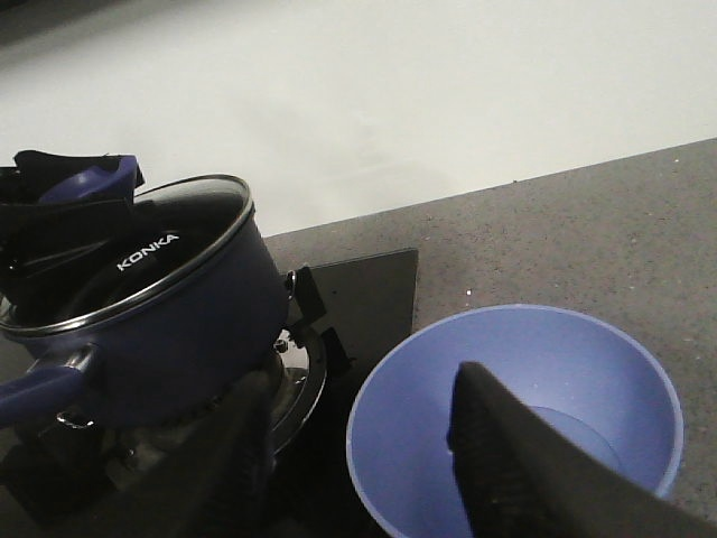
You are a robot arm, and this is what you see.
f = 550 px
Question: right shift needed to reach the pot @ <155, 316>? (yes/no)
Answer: no

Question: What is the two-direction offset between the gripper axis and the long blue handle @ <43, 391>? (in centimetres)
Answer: left 15.8, down 8.9

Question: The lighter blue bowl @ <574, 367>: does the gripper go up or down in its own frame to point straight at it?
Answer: down

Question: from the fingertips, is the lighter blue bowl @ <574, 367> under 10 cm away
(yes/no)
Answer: no

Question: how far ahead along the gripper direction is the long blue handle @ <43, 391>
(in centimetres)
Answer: 13.8

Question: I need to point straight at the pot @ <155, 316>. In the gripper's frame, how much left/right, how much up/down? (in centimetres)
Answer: left 11.1, down 6.4

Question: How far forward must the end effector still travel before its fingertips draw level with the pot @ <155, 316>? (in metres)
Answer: 0.172

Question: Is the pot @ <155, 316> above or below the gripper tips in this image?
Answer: above

